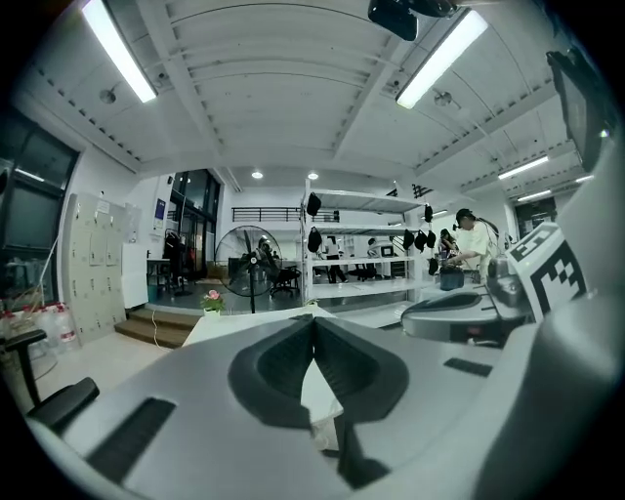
Q1. Tell me how far into the scene point 390,258 sits, measured from the camera. Report lengths in centimetres.
A1. roughly 177 cm

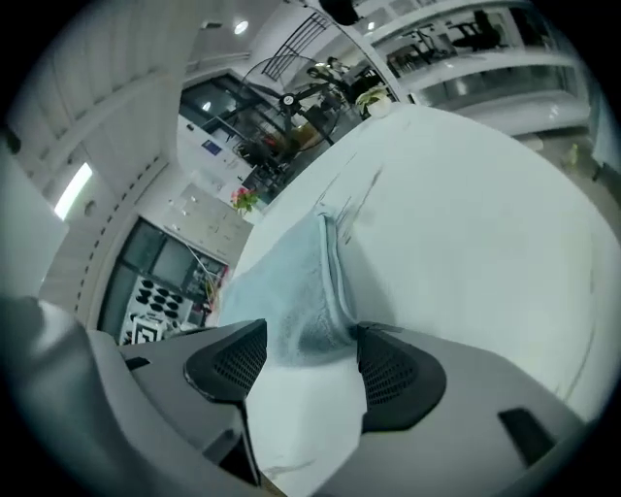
Q2. Tell me how far into the scene point 400,253 sits, measured from the camera. Report lengths in centimetres.
A2. roughly 11 cm

